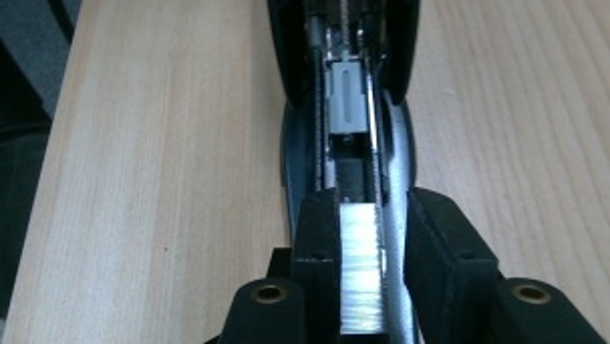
Report the depth value at the open magazine seen at (349,107). I need it in meters. 0.144
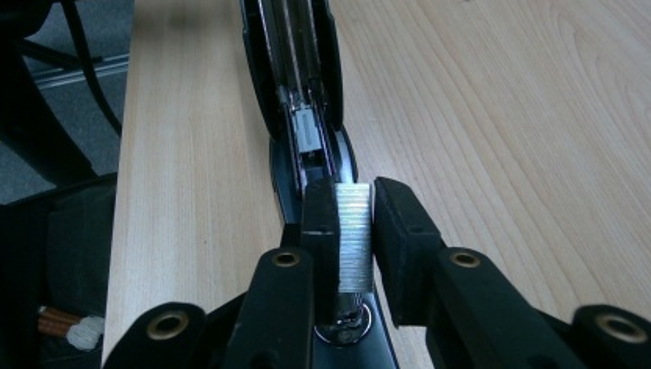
Report the depth value at the staple strip seen at (354,232). I need it in meters. 0.099
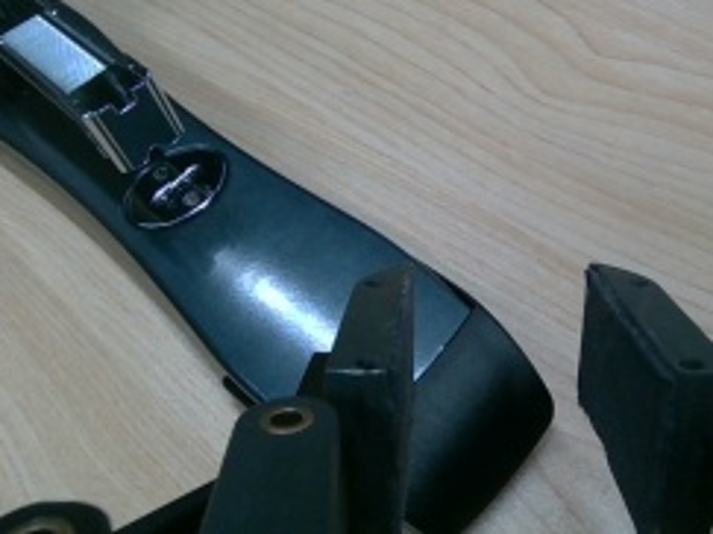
Report the depth value at the metal staple channel seen at (57,63). I need it in meters. 0.168
